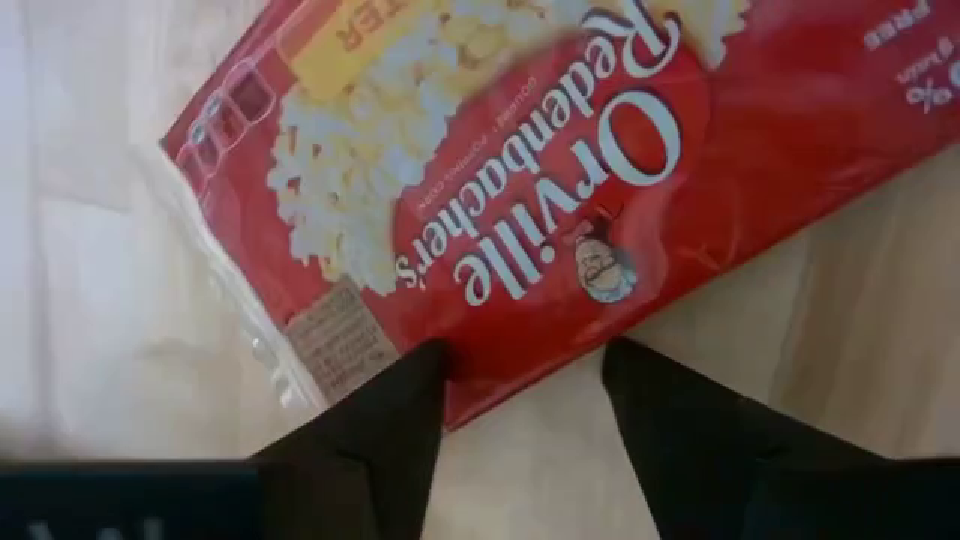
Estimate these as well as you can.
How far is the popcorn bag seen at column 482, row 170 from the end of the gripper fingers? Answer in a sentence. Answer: The Euclidean distance from the gripper fingertips to the popcorn bag is 4.3 cm.
